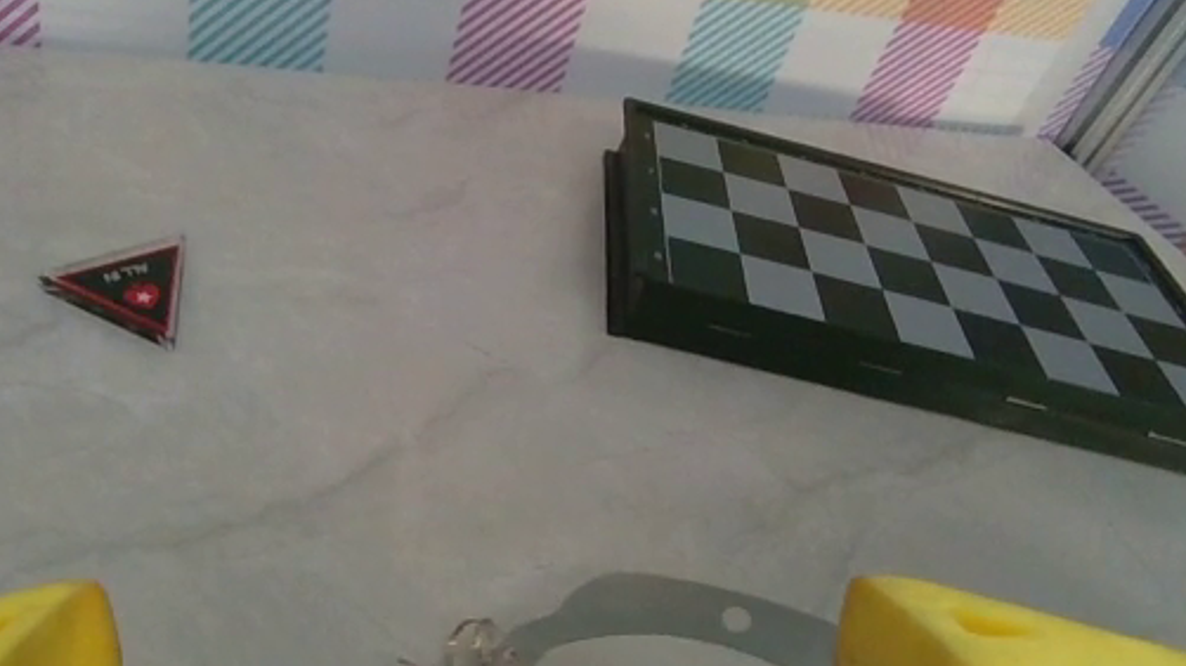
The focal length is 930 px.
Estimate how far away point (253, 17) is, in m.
0.592
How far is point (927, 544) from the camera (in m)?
0.412
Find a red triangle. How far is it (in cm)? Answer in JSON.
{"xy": [133, 286], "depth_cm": 41.1}
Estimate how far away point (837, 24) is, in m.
0.704
